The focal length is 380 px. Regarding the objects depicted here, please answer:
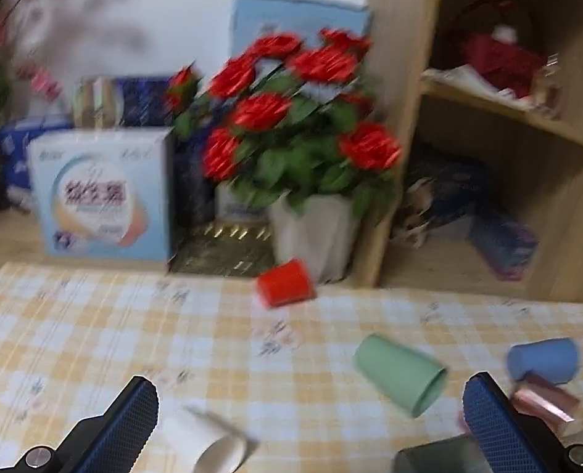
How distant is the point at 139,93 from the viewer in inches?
25.23

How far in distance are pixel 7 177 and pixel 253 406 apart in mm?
859

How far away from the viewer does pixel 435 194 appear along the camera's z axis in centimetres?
84.3

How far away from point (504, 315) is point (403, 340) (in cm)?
23.8

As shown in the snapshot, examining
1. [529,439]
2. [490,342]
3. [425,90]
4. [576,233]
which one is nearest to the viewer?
[529,439]

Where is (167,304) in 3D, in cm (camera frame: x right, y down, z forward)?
(-18.5, 9.9, 53.8)

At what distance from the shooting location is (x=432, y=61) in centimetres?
73.3

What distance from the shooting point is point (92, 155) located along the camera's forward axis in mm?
577

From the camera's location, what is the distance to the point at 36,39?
0.699 m

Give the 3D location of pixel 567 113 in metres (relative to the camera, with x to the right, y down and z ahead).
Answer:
(0.566, -0.272, 0.608)

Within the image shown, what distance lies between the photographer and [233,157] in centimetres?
49.0

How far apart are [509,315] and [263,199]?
1.585 ft

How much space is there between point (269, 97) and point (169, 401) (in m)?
0.370

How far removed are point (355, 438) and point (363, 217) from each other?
1.181 ft

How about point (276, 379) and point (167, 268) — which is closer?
point (276, 379)

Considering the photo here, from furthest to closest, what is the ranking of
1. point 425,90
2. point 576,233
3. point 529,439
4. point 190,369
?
point 576,233
point 425,90
point 190,369
point 529,439

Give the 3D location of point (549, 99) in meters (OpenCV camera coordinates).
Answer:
(0.471, -0.267, 0.554)

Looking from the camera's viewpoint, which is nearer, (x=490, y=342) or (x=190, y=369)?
(x=190, y=369)

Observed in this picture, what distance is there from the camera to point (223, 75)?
1.511ft

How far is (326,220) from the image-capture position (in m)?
0.567

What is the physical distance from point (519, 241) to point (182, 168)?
0.715m

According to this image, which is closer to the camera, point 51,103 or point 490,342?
point 490,342

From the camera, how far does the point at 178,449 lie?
29.4 cm
